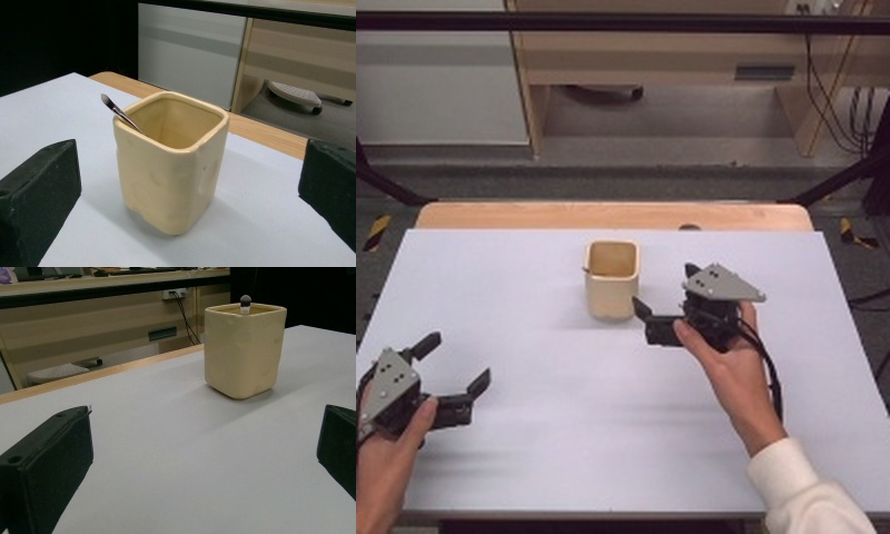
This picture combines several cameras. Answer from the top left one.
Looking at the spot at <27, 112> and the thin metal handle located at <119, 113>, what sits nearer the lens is the thin metal handle located at <119, 113>.
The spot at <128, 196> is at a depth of 23.7cm.
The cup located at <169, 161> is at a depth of 17.4cm.
